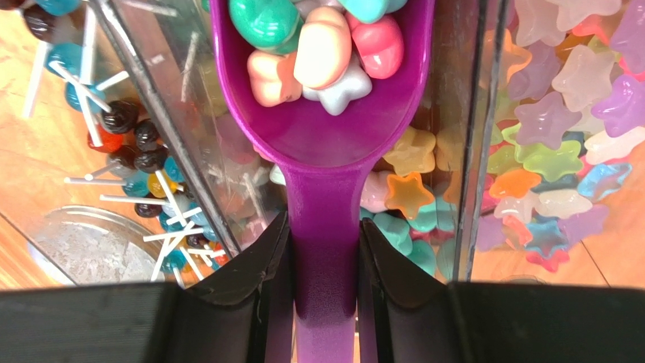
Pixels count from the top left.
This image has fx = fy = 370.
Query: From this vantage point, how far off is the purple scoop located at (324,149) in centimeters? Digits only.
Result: 10.5
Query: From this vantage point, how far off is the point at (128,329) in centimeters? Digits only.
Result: 3.3
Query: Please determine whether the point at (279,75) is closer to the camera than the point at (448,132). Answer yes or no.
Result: yes
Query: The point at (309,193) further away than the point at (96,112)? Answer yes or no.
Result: no
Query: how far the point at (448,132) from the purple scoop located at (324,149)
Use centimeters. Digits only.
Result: 6.4
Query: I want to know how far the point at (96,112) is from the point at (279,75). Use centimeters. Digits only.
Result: 10.6
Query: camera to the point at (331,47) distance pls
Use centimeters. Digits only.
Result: 10.2
